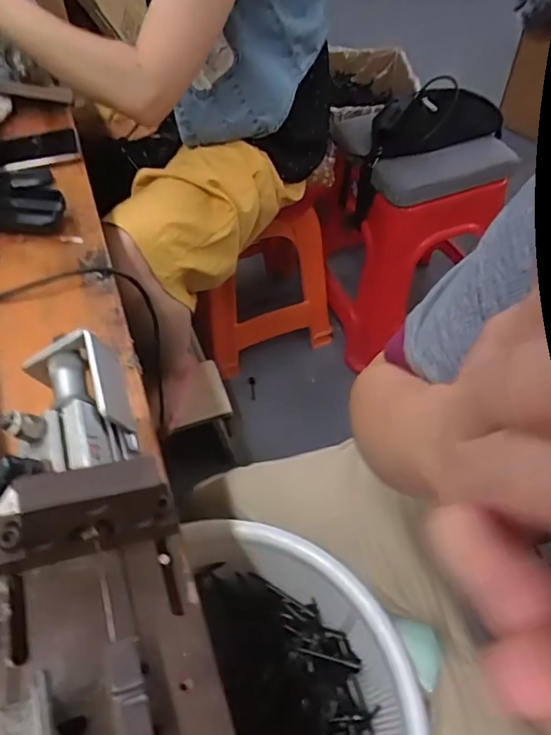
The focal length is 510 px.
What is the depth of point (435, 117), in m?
0.97
